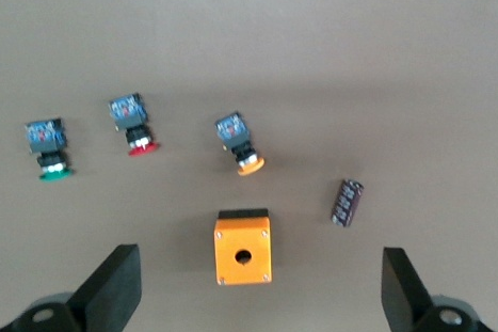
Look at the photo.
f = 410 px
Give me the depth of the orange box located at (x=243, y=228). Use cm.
Around 53.6 cm.
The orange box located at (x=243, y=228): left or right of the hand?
Left.
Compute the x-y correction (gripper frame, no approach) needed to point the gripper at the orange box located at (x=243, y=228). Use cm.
Left by 5.0 cm / down by 14.1 cm.
